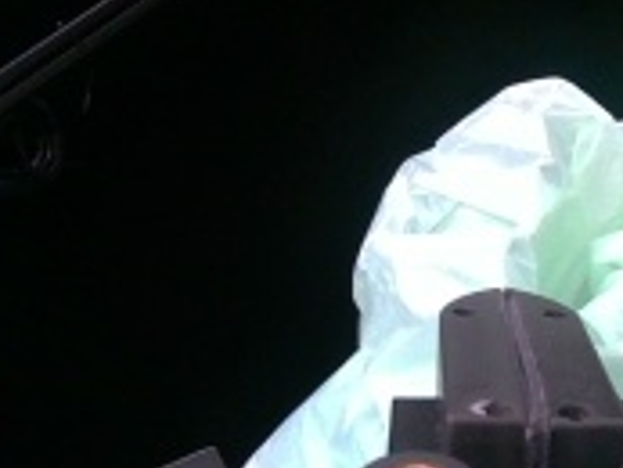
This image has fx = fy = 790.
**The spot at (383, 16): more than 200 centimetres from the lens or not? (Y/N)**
N

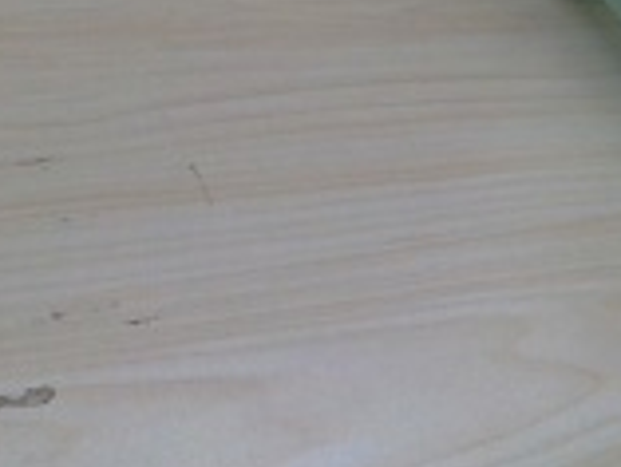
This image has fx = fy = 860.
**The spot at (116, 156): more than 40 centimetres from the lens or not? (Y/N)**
N

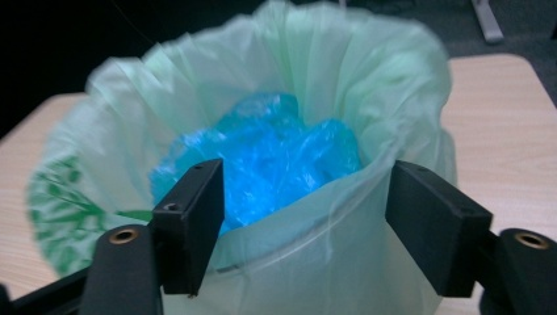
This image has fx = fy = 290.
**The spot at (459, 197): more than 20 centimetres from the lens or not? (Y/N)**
N

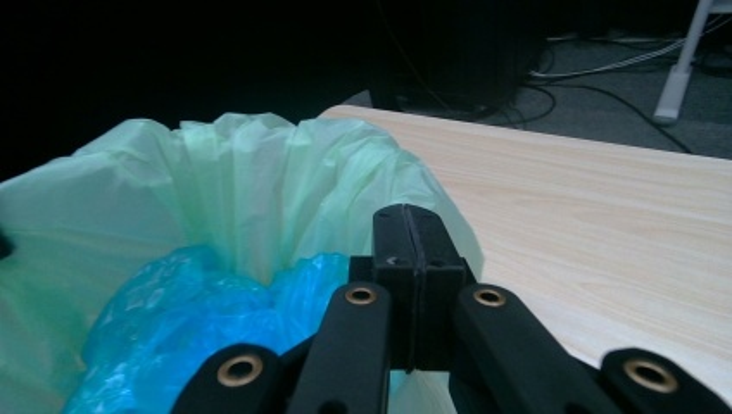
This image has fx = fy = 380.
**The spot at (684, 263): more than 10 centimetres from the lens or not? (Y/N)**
Y

